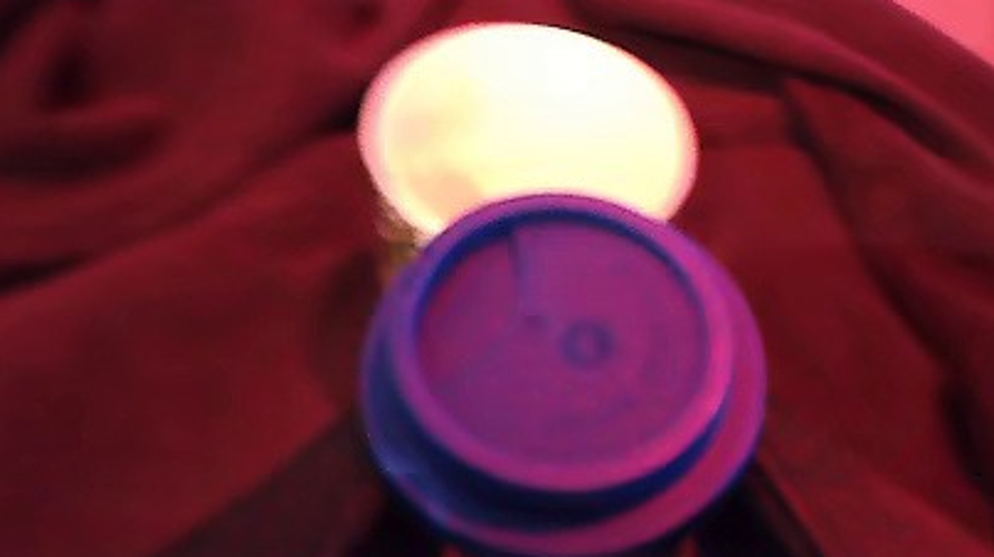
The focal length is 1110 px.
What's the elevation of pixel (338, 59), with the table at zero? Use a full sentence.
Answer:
Measured up from the table, pixel (338, 59) is at 34 millimetres.
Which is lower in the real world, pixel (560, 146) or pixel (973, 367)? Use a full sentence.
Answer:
The one that's lower is pixel (973, 367).
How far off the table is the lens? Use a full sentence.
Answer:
The camera is 277 millimetres above the table.
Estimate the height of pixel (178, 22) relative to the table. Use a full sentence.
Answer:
Pixel (178, 22) is 38 millimetres above the table.
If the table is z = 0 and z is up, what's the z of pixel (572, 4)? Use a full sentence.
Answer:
Measured up from the table, pixel (572, 4) is at 18 millimetres.
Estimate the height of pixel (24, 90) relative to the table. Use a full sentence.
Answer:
Pixel (24, 90) is 34 millimetres above the table.
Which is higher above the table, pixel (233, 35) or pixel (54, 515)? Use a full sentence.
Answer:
The one that's higher is pixel (233, 35).
